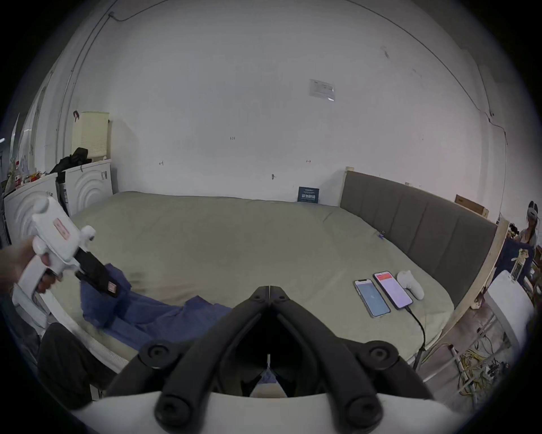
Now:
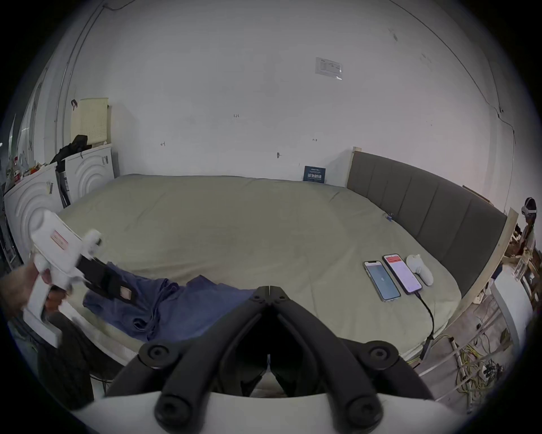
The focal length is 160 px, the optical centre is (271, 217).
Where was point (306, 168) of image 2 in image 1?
[301, 188]
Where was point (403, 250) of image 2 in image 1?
[394, 267]
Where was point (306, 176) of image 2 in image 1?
[300, 196]
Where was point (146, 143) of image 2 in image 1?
[144, 161]
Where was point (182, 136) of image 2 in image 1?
[180, 156]
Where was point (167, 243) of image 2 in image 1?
[166, 263]
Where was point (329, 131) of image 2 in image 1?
[322, 152]
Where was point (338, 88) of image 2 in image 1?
[331, 109]
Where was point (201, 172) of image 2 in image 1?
[198, 192]
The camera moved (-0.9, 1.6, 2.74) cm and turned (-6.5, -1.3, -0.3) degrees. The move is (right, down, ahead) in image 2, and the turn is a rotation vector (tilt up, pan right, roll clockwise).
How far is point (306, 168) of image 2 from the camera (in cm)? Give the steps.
Match in image 1: (301, 188)
Lens distortion: small
Without the rotation = (301, 188) rotated by (6.5, 1.3, 0.3) degrees = (306, 169)
Disparity in y = 169 - 168 = 1 px, too small to triangulate
Depth ~ 121.4 cm
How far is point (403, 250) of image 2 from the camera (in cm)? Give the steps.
Match in image 1: (394, 267)
Lens distortion: too large to triangulate
Depth ~ 44.8 cm
